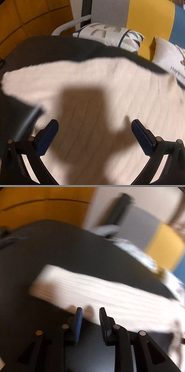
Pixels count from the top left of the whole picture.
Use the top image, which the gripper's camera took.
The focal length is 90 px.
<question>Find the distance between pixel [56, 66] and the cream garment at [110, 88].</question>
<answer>About 0.138 meters apart.</answer>
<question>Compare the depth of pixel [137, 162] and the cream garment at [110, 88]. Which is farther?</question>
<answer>Looks like the cream garment at [110, 88].</answer>
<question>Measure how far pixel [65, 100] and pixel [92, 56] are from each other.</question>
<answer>Roughly 0.157 meters.</answer>
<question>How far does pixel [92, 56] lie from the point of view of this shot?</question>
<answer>Approximately 0.240 meters.</answer>
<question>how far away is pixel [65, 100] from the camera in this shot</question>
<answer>It's about 0.147 meters away.</answer>
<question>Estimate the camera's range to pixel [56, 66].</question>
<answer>I'd estimate 0.193 meters.</answer>
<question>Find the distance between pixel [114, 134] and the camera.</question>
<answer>0.115 meters.</answer>
